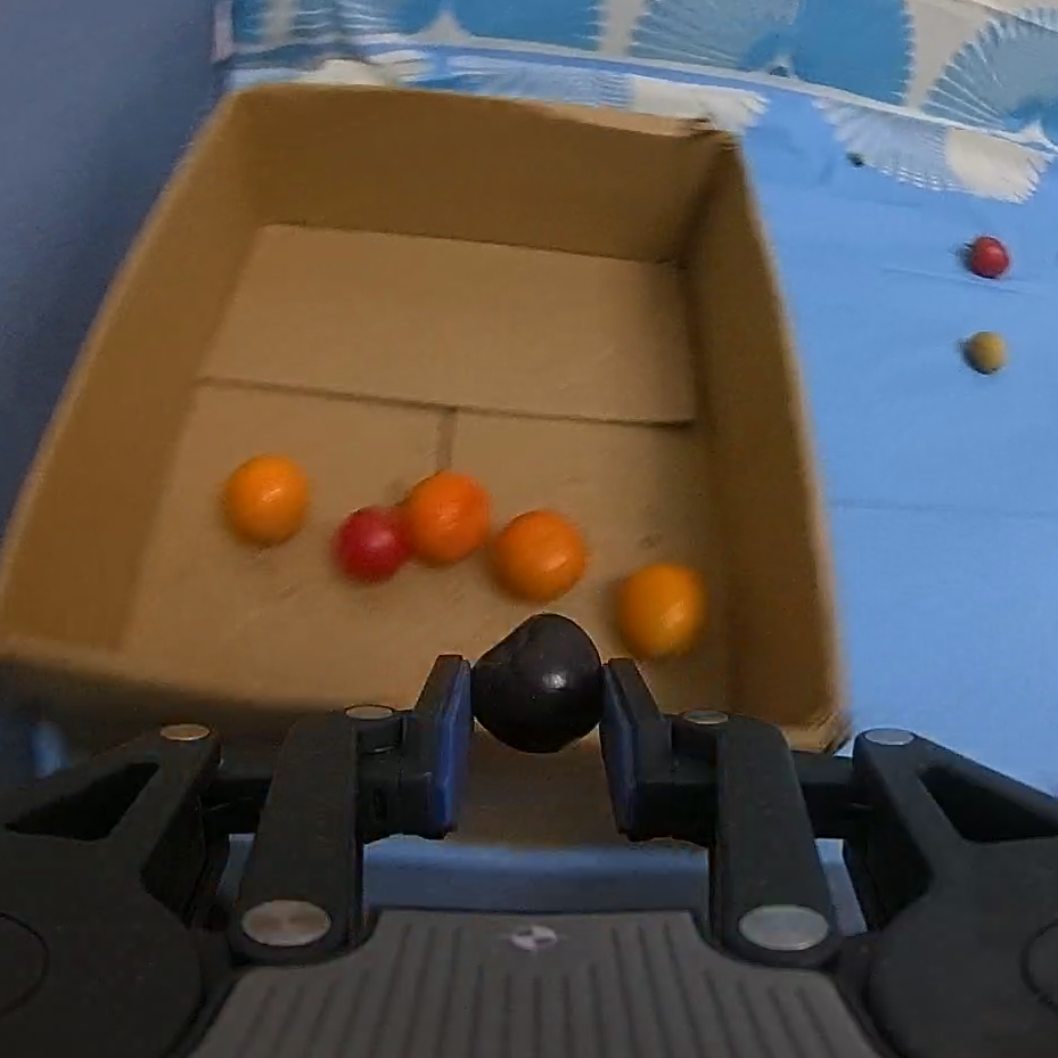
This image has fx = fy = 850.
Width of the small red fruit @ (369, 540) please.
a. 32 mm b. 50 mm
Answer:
a
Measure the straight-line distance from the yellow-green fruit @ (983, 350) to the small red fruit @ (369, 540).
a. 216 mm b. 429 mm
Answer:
b
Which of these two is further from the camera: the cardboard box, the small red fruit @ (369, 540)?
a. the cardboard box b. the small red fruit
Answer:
a
